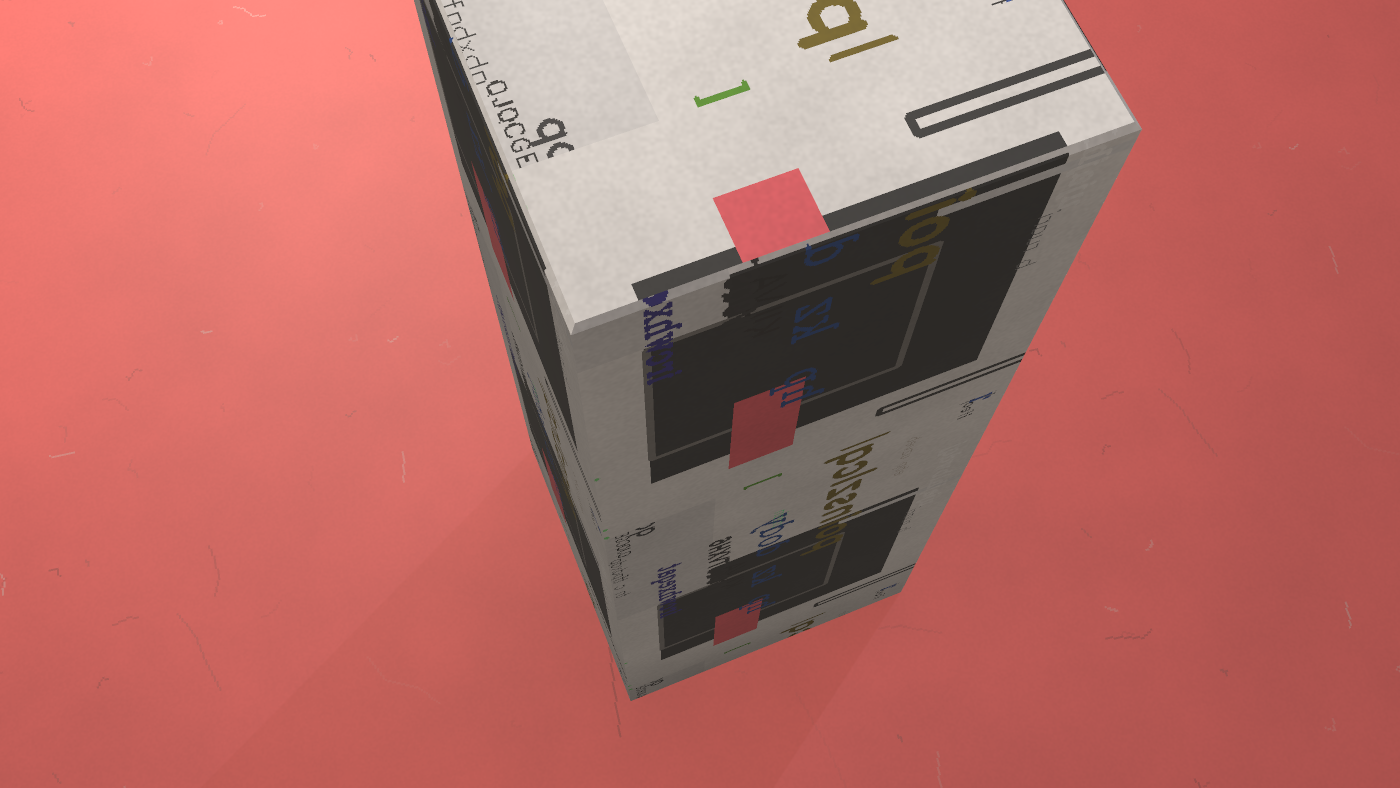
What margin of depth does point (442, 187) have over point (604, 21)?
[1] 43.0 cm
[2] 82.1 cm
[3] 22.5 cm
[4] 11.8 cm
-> [3] 22.5 cm
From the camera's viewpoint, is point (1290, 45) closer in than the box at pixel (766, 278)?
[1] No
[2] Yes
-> [1] No
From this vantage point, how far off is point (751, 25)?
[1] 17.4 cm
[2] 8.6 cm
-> [1] 17.4 cm
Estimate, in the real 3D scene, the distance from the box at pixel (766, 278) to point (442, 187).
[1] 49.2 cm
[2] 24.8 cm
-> [2] 24.8 cm
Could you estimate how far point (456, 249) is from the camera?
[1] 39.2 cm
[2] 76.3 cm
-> [1] 39.2 cm
